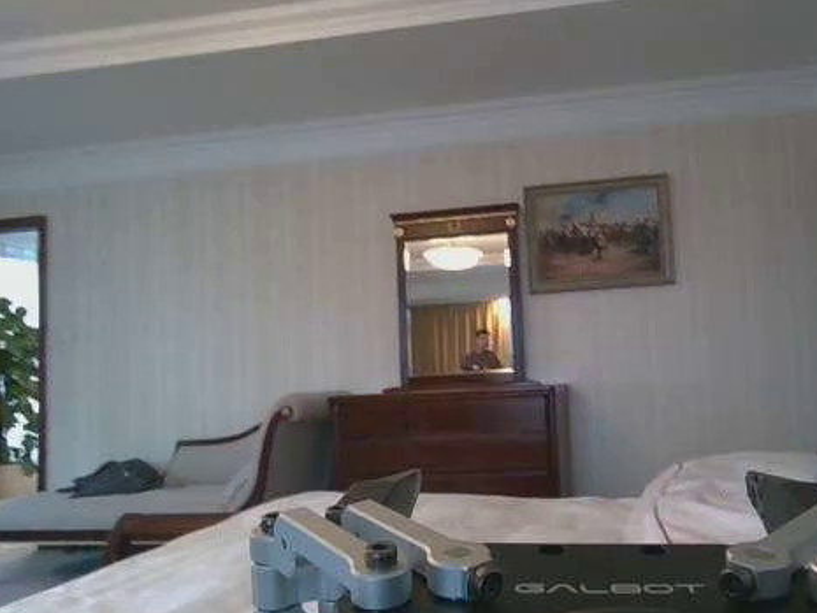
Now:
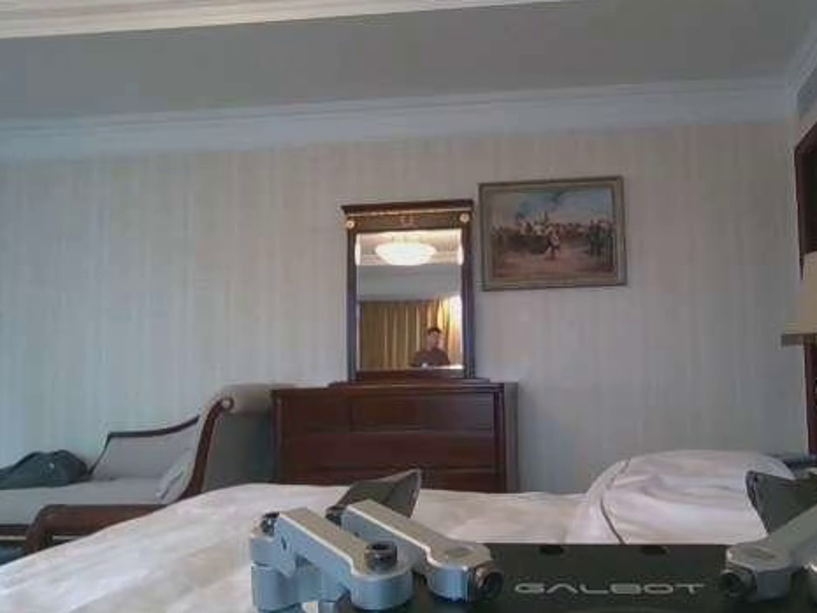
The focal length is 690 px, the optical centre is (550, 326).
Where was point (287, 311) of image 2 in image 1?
[341, 320]
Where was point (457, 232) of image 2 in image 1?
[504, 236]
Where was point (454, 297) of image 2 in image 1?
[503, 299]
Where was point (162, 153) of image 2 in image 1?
[219, 171]
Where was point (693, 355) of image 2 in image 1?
[744, 353]
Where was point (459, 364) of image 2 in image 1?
[509, 367]
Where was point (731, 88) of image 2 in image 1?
[776, 79]
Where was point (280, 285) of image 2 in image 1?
[333, 295]
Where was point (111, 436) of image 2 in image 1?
[179, 444]
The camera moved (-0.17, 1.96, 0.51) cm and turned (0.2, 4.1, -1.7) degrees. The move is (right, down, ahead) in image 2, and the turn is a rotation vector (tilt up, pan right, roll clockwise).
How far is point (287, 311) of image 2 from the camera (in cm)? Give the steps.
In image 1: (341, 320)
Lens distortion: small
Without the rotation = (341, 320) rotated by (-0.2, -4.1, 1.7) degrees = (286, 315)
Shift in y = 315 - 311 = 4 px, too small to triangulate
Depth by eye ≈ 376.2 cm
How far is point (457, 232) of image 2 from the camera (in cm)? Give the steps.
In image 1: (504, 236)
Lens distortion: small
Without the rotation = (504, 236) rotated by (-0.2, -4.1, 1.7) degrees = (457, 236)
Shift in y = 236 - 232 = 4 px, too small to triangulate
Depth by eye ≈ 369.4 cm
